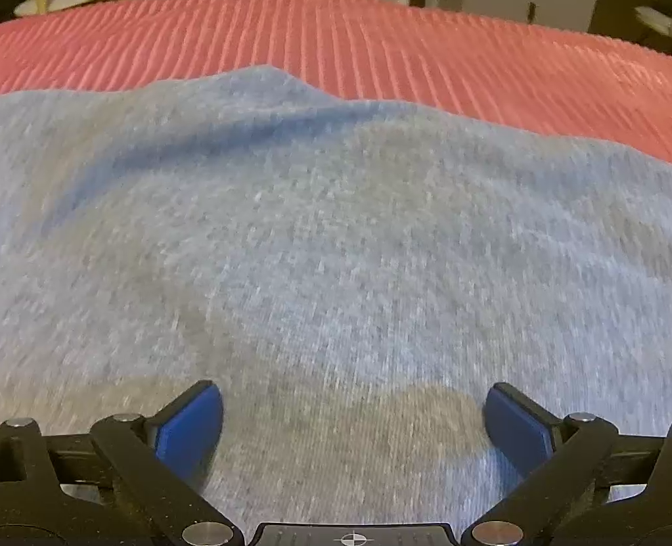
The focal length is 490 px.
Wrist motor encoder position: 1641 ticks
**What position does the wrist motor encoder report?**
The wrist motor encoder reports a position of 1641 ticks.

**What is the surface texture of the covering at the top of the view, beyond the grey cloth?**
It has raised, roughly parallel ridges, like corduroy.

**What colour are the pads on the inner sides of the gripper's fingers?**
Blue

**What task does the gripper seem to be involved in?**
Handling a piece of fabric, perhaps folding laundry

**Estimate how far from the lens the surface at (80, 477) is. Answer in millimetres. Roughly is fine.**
around 85 mm

